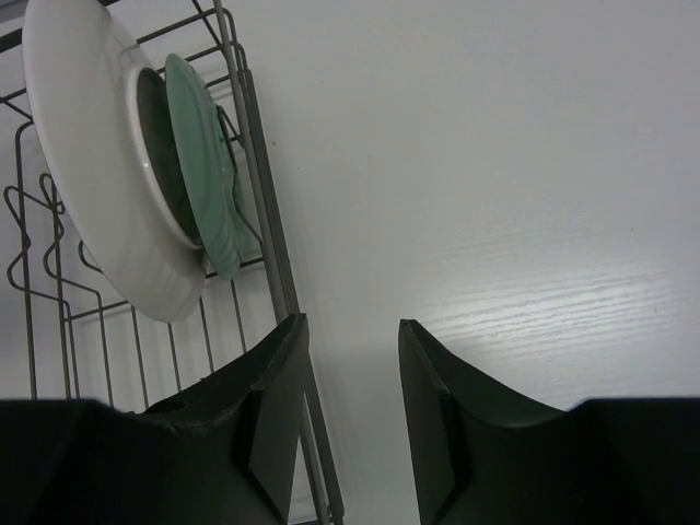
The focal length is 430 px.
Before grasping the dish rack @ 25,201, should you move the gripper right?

nope

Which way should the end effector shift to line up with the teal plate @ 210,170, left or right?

left

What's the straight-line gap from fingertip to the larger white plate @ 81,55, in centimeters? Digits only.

18.8

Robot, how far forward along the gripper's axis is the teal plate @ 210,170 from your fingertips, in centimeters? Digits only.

12.4

